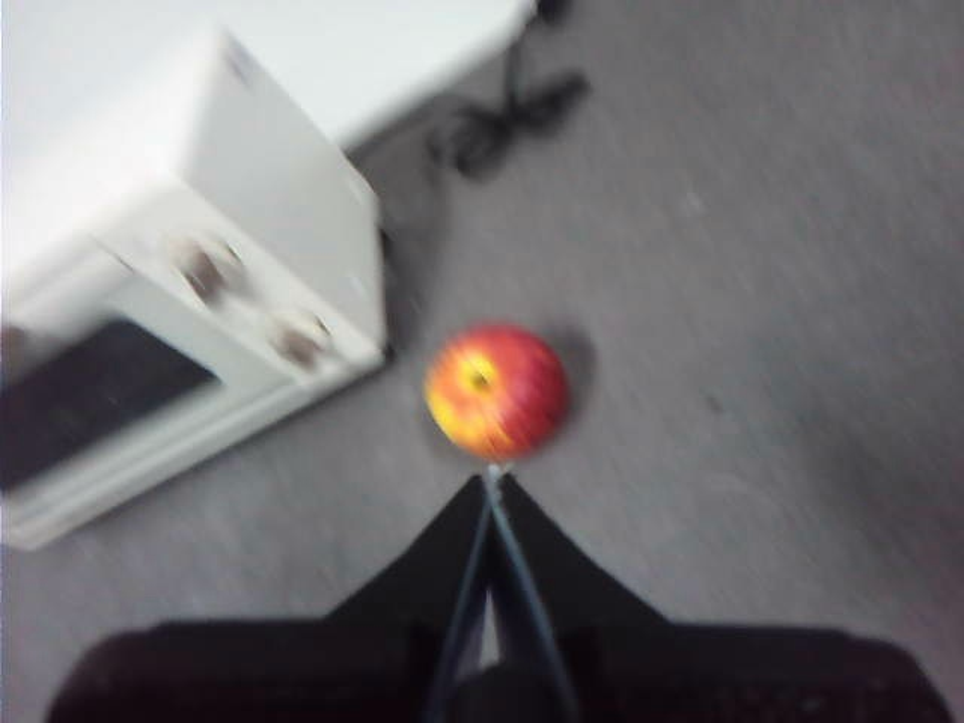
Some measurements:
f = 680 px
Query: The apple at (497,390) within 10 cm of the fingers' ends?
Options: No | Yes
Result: No
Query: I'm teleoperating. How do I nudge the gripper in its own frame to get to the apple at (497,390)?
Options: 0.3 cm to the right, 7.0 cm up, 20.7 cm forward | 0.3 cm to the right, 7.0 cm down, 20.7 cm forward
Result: 0.3 cm to the right, 7.0 cm down, 20.7 cm forward
